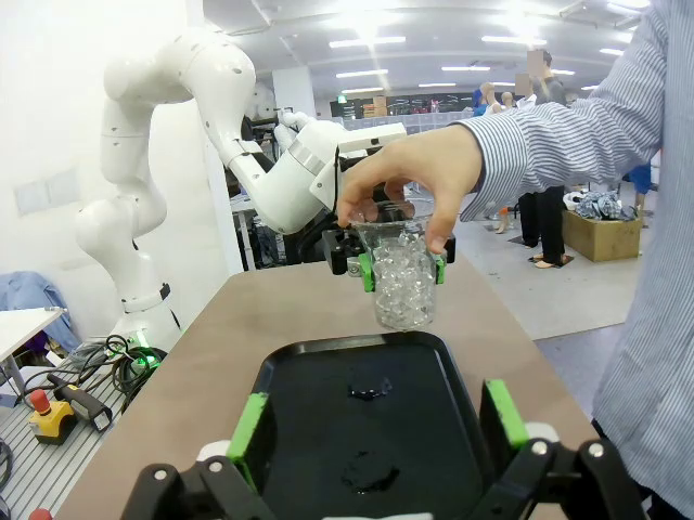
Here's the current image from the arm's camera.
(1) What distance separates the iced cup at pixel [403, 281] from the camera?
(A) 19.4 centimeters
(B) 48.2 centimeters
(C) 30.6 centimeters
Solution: (C)
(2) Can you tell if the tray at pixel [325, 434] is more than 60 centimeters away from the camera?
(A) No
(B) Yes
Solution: (A)
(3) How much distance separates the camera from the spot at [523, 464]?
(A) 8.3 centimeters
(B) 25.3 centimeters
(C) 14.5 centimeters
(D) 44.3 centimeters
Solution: (A)
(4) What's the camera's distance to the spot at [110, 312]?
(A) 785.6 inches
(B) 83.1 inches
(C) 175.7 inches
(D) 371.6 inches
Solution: (B)
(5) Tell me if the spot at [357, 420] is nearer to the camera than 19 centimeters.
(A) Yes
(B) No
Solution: (B)
